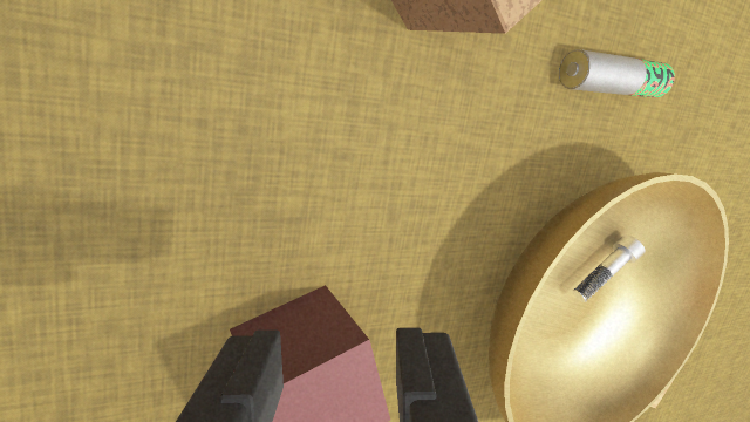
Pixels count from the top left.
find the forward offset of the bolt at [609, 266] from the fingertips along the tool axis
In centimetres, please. 15.1
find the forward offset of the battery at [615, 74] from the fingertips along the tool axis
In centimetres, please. 11.9
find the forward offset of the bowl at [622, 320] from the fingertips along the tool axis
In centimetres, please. 17.8
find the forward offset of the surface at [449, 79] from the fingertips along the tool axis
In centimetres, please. 9.9
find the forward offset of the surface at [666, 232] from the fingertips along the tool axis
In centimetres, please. 16.5
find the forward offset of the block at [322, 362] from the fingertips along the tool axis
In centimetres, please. 4.0
